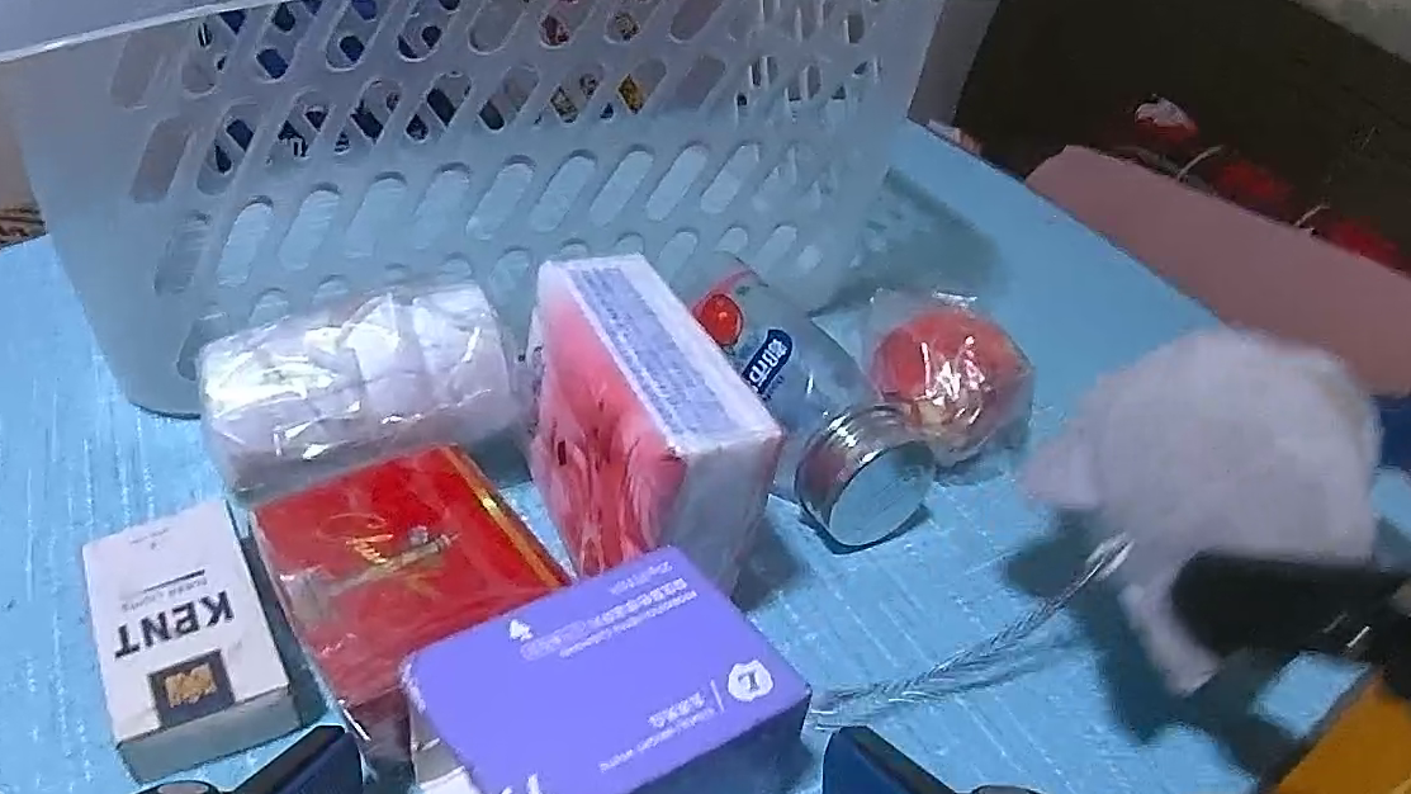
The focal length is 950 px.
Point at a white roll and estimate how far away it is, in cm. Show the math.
Pixel: (363, 377)
Endpoints: (205, 422), (507, 349)
Span in pixels = sqrt((507 - 205)**2 + (422 - 349)**2) = 311 px
Actual span ~ 7.0 cm
Distance = focal length * actual span / span in pixels = 950 * 7.0 / 311 = 21.4 cm
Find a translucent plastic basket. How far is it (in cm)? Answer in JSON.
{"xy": [464, 9], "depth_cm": 18.3}
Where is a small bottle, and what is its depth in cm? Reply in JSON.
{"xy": [794, 377], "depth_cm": 22.1}
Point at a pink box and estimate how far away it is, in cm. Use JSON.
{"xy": [654, 428], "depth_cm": 16.8}
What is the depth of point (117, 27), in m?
0.15
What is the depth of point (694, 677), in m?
0.15
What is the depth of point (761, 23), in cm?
21.0
